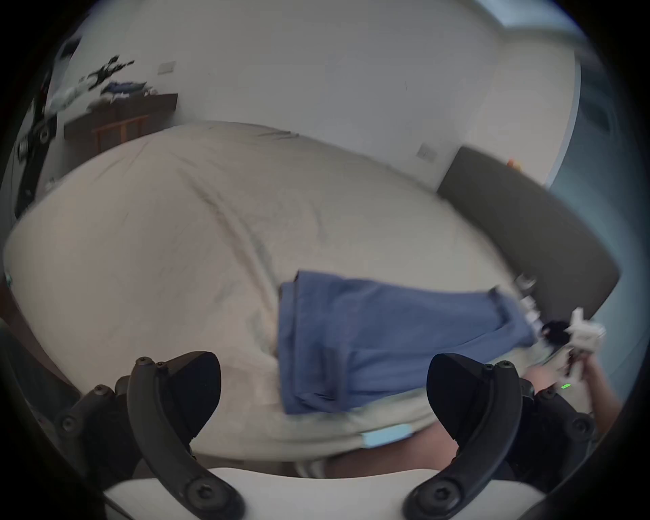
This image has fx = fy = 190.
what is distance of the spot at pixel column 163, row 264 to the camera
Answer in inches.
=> Approx. 7.1 inches.
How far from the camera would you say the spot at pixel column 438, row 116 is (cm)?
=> Approx. 102.1 centimetres.
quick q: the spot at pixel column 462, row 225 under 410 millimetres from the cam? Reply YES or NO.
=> NO.
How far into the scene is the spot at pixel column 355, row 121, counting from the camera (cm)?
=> Approx. 110.1 centimetres.
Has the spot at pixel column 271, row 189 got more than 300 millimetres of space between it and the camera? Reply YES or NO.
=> YES.
